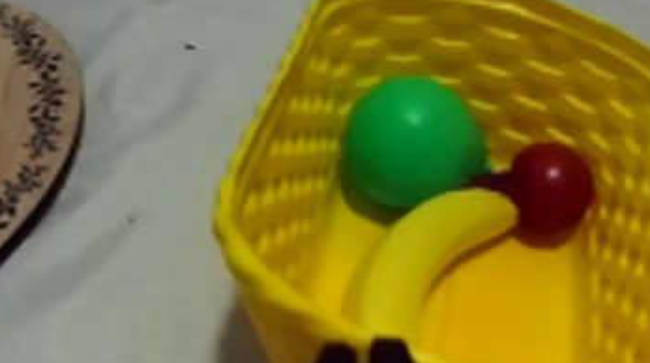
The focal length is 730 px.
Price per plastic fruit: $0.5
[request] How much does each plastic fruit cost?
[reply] $0.5
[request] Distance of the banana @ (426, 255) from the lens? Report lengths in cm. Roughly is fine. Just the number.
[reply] 31
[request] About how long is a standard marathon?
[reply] A standard marathon is about 42.2 kilometres long.
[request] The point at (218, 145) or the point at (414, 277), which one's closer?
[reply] point at (414, 277)
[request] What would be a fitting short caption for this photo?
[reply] Toy fruit in a yellow basket
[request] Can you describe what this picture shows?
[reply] A yellow plastic basket holding a banana, a round green object and a smaller dark red one sits on a pale cloth, with part of a patterned wooden item at the left.
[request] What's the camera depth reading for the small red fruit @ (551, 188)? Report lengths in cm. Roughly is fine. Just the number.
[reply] 34
